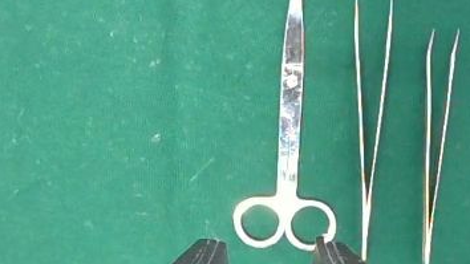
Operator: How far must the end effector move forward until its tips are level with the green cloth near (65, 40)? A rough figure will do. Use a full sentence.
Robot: Looking down the gripper's axis, the fingertips are behind the green cloth near (65, 40) by 14 cm.
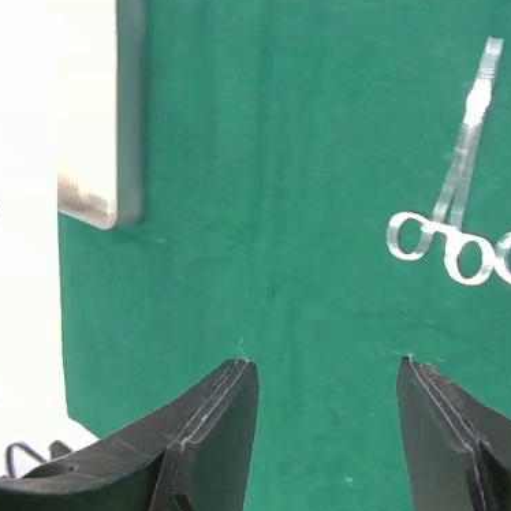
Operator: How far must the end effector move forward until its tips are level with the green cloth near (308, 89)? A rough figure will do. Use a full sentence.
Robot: Looking down the gripper's axis, the fingertips are behind the green cloth near (308, 89) by 23 cm.
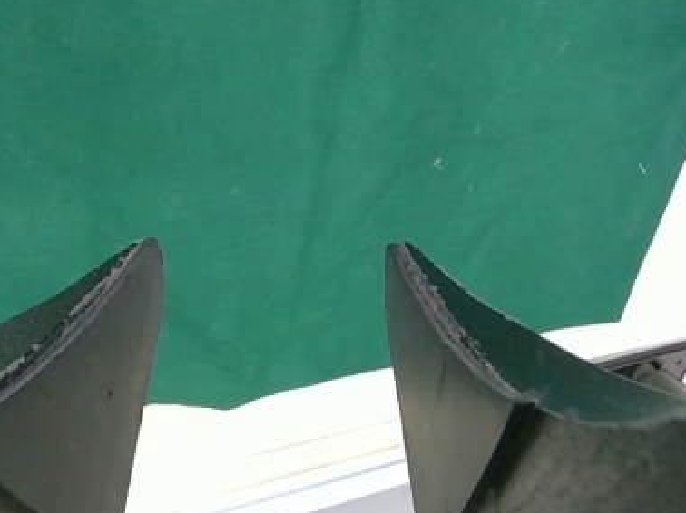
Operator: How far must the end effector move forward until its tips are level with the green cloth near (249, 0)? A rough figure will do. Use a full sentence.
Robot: Looking down the gripper's axis, the fingertips are behind the green cloth near (249, 0) by 17 cm.
